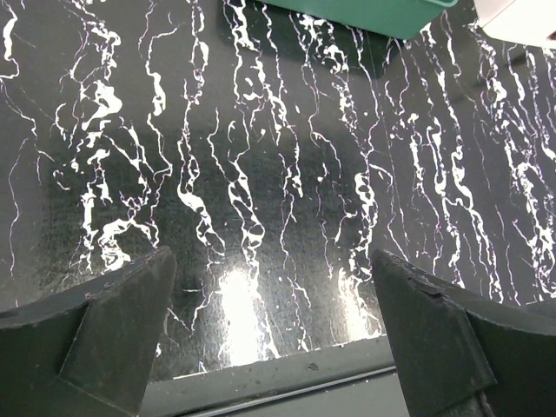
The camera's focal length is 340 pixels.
Operator: Find the real distance, not the image one, between the point at (168, 220) and the black marbled mat at (261, 156). (Unit: cm)
Robot: 13.0cm
Operator: How far back from the lens is the point at (168, 220), in cm?
Robot: 35.4cm
Operator: Could you work out the distance between the point at (135, 89) and the point at (399, 123), in cm?
Robot: 35.0cm
Operator: how far away is the black marbled mat at (261, 156) from the camera in this shot
(Unit: cm)
Robot: 40.3cm
Operator: Roughly how far is the point at (45, 164) from the point at (473, 83) in the actual scene, in cm?
Robot: 61.7cm
